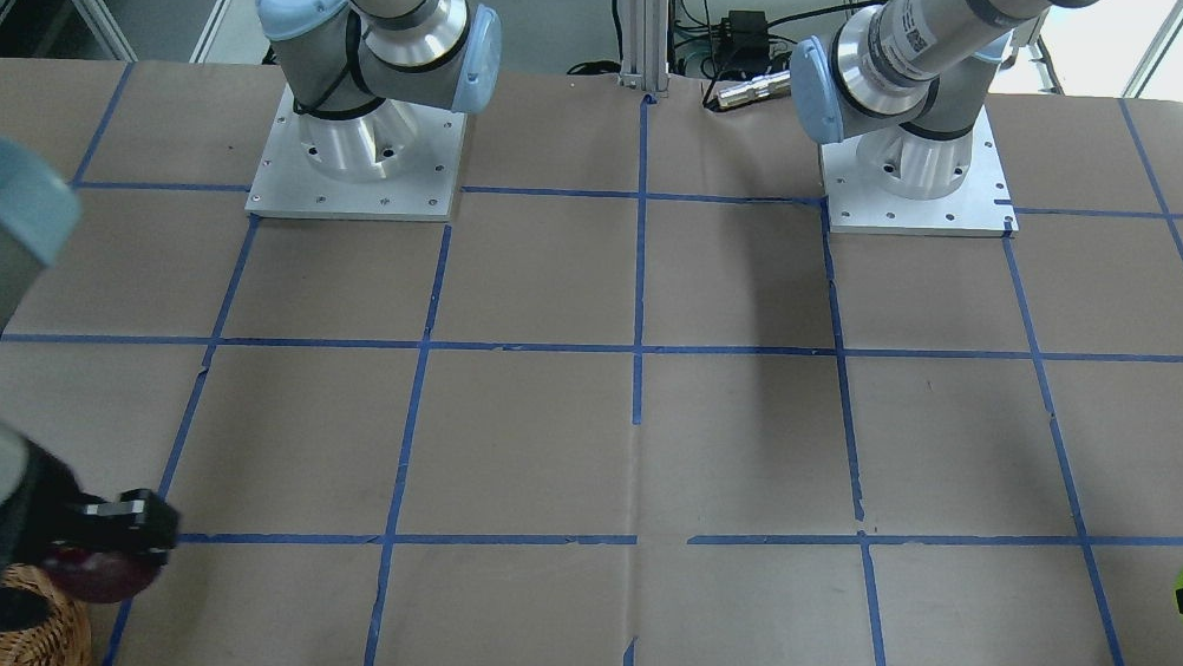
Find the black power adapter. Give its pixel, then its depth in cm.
(747, 28), 224.9 cm
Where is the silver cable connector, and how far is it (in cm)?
(762, 87), 117.6 cm
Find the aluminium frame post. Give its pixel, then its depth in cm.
(642, 10), 109.2 cm
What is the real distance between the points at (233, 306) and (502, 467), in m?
0.40
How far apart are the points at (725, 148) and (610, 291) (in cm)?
29.5
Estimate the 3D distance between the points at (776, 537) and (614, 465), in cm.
19.1
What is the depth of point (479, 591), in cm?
82.1
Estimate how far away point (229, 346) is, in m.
0.94
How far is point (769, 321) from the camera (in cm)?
99.8
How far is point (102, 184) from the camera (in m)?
1.05
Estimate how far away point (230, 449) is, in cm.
87.9
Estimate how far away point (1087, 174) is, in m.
1.15
